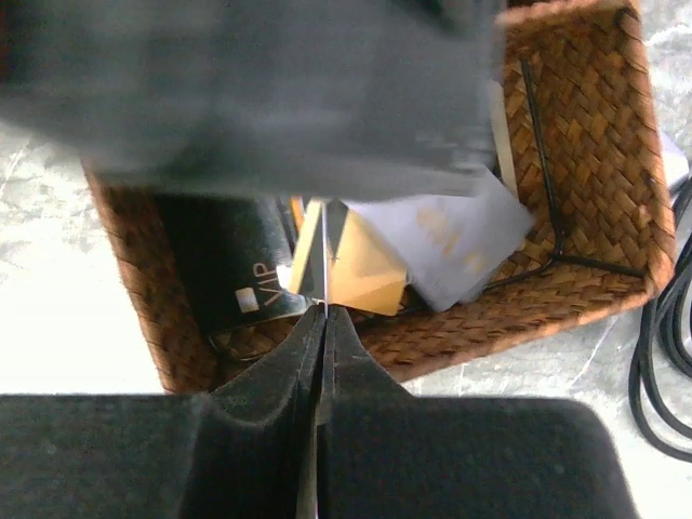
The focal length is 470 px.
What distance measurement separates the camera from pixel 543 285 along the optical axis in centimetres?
21.9

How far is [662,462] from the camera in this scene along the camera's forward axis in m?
0.277

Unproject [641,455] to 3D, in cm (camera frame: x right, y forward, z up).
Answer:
(17.5, 27.5, -11.6)

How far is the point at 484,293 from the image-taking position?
0.233m

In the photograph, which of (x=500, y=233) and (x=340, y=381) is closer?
(x=340, y=381)

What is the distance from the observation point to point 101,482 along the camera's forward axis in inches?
1.16

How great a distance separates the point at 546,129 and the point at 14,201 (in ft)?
0.847

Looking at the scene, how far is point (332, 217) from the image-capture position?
20.6 centimetres

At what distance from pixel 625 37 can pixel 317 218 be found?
0.438 ft

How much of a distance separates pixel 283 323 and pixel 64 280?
4.17 inches

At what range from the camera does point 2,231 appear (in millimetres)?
215

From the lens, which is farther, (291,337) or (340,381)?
(291,337)

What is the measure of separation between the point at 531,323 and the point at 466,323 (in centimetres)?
2.8

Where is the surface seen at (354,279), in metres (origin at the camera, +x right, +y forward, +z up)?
(0.004, 0.211, -0.009)

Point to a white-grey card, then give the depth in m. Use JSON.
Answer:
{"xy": [451, 243], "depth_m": 0.219}

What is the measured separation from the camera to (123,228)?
0.152 metres

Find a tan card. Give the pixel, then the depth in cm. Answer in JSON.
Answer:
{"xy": [369, 271], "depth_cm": 21.2}

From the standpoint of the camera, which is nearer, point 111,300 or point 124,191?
point 124,191

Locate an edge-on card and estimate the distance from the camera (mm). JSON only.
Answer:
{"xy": [323, 261], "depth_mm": 209}

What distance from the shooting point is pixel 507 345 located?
0.167m

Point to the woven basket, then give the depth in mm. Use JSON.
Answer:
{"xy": [635, 162], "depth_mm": 180}
